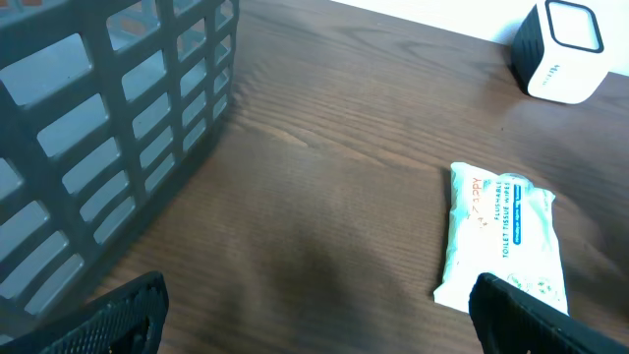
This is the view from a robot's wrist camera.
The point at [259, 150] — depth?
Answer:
11.1 in
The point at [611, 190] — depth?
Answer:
12.8 in
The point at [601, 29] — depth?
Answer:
16.2 in
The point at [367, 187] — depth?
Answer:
10.8 in
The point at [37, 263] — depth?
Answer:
5.2 in
